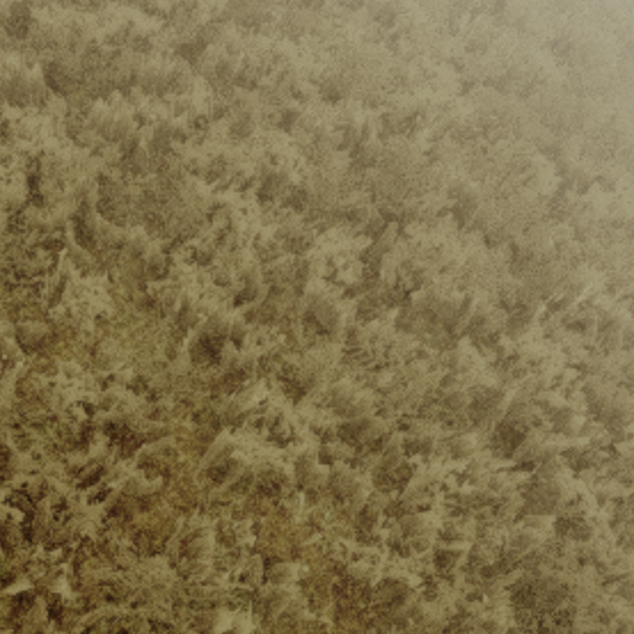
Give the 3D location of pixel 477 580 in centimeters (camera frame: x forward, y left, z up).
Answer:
(467, -96, -154)

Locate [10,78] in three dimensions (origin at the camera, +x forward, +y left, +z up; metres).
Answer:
(4.91, 2.13, 1.67)

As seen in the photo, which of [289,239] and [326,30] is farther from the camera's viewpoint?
[326,30]

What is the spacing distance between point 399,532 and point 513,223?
3024 mm

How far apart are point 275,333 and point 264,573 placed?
1.51 m

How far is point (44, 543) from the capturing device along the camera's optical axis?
363 cm

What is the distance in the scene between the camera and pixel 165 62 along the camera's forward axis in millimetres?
5461

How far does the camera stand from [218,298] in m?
4.43

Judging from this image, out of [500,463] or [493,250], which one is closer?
[500,463]

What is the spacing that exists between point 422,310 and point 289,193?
4.49 feet

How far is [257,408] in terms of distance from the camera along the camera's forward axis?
171 inches

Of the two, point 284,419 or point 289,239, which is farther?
point 289,239

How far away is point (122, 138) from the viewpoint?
515 cm

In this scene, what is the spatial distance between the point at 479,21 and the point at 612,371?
182 inches

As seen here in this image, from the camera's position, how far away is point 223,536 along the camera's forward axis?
4.20m

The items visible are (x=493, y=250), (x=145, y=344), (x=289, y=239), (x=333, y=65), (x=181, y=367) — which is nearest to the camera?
(x=181, y=367)

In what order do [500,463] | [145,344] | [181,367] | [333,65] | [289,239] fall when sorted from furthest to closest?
[333,65] → [289,239] → [500,463] → [145,344] → [181,367]

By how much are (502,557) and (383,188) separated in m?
2.81

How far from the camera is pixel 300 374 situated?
4.75 meters

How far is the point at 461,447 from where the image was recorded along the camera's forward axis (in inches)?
195

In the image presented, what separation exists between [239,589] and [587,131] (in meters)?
5.84

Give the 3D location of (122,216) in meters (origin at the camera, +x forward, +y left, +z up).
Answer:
(4.97, 1.33, 0.71)

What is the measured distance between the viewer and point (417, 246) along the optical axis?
5.57 m
